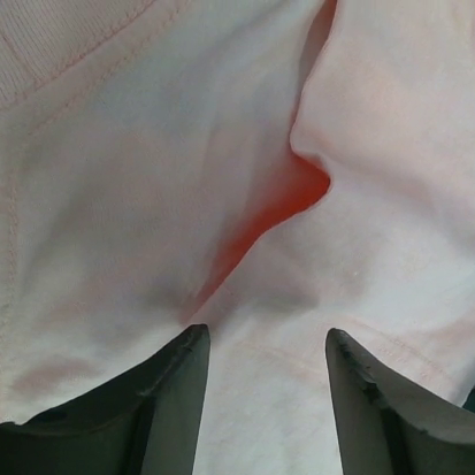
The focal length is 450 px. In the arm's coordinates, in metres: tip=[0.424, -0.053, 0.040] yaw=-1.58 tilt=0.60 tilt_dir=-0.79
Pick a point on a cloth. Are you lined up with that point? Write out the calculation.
Cloth: pixel (405, 175)
Going straight down, the gripper lands at: (237, 302)
Gap right in the image ≈ 0.072 m
Gap up in the image ≈ 0.043 m
Image right, in the arm's axes = (cos(yaw), sin(yaw)) = (cos(-1.58), sin(-1.58)) = (-0.009, -1.000)
Image up, in the arm's axes = (-sin(yaw), cos(yaw)) = (1.000, -0.009)
Move = gap right × image right + gap up × image up = 0.072 × (-0.009, -1.000) + 0.043 × (1.000, -0.009) = (0.042, -0.072) m
Target = tip + move = (0.424, -0.053) + (0.042, -0.072) = (0.466, -0.125) m
Distance to move = √(0.042² + (-0.072)²) = 0.083 m
Lined up (within 0.02 m)? 0.083 ≥ 0.02, so no
